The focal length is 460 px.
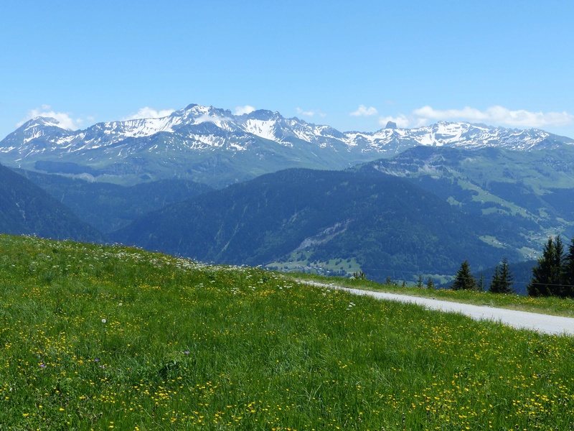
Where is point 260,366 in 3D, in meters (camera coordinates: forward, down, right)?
(8.82, 2.93, -0.52)

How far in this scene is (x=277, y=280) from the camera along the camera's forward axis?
73.2 feet

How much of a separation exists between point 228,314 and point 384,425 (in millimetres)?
7070

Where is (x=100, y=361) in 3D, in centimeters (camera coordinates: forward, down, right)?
(860, 276, -353)

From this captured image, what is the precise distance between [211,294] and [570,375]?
1061 cm

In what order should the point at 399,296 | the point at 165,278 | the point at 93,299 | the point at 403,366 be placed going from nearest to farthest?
1. the point at 403,366
2. the point at 93,299
3. the point at 165,278
4. the point at 399,296

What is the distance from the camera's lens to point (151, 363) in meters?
8.55

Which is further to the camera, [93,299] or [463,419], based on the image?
[93,299]

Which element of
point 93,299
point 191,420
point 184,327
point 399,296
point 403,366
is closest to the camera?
point 191,420

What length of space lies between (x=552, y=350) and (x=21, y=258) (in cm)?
1999

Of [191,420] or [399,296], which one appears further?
[399,296]

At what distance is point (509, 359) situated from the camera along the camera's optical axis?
31.2 ft

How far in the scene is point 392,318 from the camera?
1330 centimetres

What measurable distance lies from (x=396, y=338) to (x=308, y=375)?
3.24 metres

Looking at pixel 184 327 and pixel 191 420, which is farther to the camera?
pixel 184 327

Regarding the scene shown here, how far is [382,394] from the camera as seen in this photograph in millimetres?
7445

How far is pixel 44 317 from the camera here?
1113 cm

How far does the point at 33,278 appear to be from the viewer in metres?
16.0

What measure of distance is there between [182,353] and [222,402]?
2.09 m

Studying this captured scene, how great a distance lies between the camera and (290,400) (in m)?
7.29

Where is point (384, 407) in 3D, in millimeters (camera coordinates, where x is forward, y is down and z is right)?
(6961, 2936, 1498)

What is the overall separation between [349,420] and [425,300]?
17326mm

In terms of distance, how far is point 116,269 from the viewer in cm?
1920
